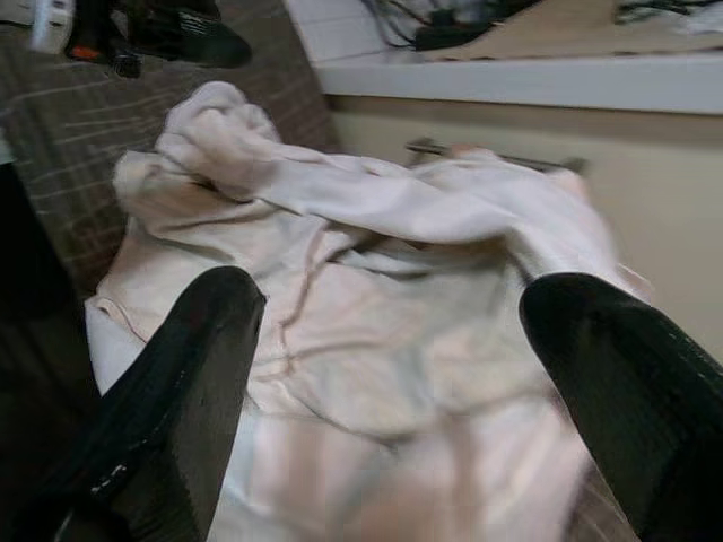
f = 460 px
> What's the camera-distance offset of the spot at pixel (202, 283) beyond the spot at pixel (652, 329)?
0.8 inches
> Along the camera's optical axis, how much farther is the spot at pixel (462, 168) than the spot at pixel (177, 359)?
12.0 inches
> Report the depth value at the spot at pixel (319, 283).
14.0 inches
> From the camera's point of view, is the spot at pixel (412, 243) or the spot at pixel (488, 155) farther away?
the spot at pixel (488, 155)
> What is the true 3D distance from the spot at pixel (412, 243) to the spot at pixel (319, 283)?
3.1 inches
